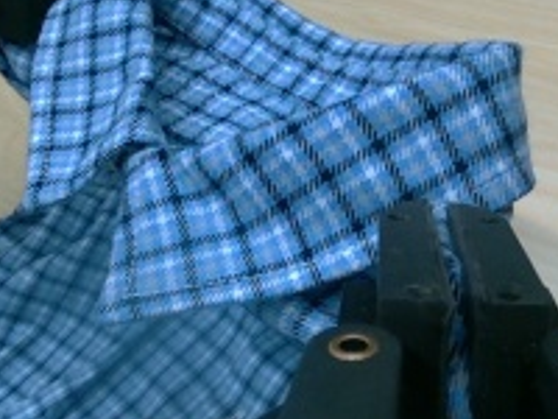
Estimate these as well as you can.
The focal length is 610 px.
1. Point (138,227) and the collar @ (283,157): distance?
Estimated: 33 mm.
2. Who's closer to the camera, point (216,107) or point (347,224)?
Point (347,224), by the look of it.
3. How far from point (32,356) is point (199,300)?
They're about 140 mm apart.
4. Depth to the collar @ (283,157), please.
The collar @ (283,157) sits about 122 mm away.
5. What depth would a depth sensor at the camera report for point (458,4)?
330 mm or so.
